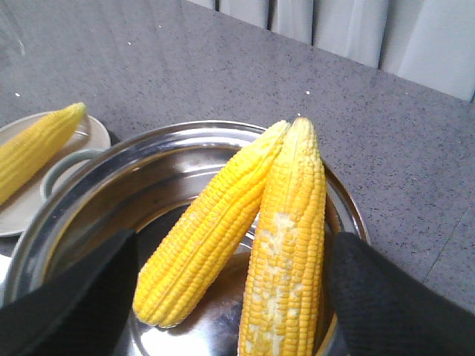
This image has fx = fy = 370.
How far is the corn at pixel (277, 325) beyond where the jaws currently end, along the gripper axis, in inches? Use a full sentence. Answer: The corn at pixel (277, 325) lies ahead of the gripper tips, along the gripper axis, by 3.2in.
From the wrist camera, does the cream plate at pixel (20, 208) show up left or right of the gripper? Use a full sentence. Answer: Measured against the claw, the cream plate at pixel (20, 208) lies left.
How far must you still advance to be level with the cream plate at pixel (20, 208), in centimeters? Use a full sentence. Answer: For the fingertips to be even with the cream plate at pixel (20, 208), the arm must advance 30.1cm.
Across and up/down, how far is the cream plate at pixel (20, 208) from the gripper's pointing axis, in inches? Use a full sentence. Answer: To line the gripper up with the cream plate at pixel (20, 208) in its own frame, it should move 10.2in left and 5.3in down.
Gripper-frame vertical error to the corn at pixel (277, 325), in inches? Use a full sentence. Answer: The gripper's vertical error to the corn at pixel (277, 325), expressed in its own frame, is 4.2in down.
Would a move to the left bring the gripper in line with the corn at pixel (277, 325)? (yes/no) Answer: No
